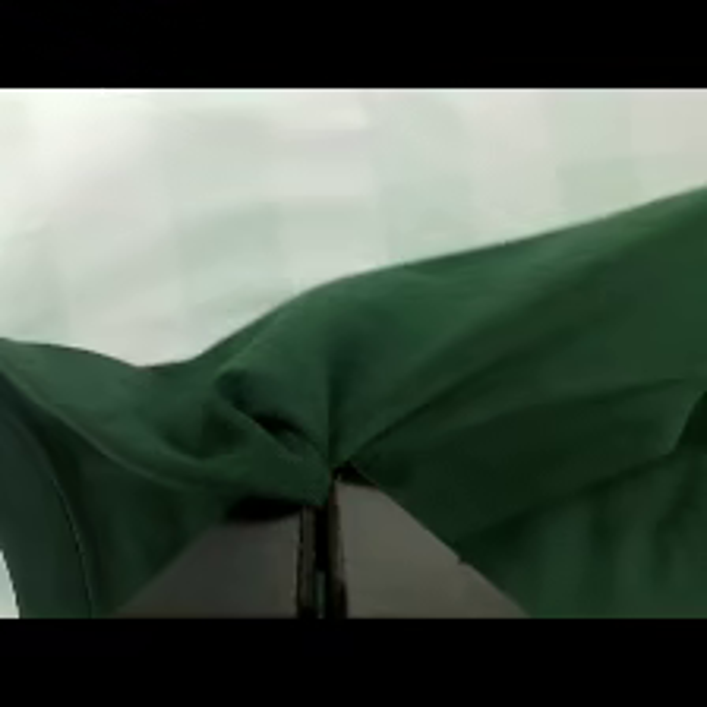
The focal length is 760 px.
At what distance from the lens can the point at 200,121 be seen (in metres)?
0.267

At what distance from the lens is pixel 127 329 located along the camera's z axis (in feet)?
0.856

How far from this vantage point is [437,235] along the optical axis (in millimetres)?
296

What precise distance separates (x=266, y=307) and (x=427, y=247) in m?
0.069

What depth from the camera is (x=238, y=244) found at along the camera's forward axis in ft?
0.894

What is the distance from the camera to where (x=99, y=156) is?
25.7 centimetres

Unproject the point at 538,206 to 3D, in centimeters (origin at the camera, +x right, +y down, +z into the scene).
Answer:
(8.5, -6.5, 30.9)

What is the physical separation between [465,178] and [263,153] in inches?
3.21

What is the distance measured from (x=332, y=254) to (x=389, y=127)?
54 mm

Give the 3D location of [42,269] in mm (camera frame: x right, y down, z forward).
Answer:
(-95, -32, 252)

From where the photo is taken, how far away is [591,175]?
0.316 meters

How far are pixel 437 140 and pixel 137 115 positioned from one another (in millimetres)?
114

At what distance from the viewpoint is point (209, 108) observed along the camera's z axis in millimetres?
268

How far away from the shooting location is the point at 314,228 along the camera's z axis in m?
0.281

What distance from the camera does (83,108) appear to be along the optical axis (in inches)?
10.04

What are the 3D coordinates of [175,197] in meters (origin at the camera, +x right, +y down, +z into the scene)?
(-0.054, -0.059, 0.265)

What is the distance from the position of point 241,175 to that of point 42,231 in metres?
0.071

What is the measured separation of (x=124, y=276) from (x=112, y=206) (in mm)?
24
